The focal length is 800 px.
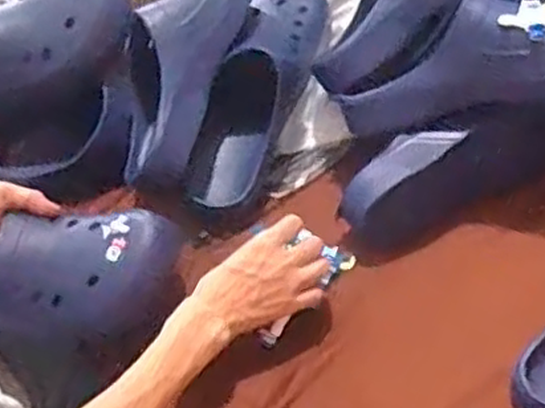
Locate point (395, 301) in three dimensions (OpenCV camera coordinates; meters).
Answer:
(0.118, 0.093, 0.755)

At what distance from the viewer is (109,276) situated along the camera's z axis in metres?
0.725

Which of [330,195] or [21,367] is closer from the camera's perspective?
[21,367]

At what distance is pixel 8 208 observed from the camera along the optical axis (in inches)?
29.17

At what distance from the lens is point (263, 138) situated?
0.829 m

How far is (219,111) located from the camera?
0.815 metres

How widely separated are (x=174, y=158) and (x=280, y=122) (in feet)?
0.399

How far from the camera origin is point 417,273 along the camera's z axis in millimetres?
775

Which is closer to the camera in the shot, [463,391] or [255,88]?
[463,391]

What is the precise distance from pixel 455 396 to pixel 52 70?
1.673 feet

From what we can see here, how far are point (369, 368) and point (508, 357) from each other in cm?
12.7

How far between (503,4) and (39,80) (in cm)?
46.4

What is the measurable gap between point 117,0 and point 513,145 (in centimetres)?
42.7

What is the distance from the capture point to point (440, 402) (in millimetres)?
682

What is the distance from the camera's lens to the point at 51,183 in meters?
0.852

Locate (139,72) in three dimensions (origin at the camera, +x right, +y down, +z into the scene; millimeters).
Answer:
(-133, -133, 817)

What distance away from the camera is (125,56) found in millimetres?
825

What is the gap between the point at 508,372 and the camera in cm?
69.5

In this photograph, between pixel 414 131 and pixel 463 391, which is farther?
pixel 414 131

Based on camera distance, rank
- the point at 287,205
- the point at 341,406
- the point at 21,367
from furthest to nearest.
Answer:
the point at 287,205 > the point at 21,367 > the point at 341,406

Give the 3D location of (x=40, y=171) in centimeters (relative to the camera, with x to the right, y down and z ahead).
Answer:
(-24.5, -3.4, 85.9)

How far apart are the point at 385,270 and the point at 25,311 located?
1.115 ft

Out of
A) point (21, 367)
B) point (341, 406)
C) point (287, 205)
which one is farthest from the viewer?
point (287, 205)
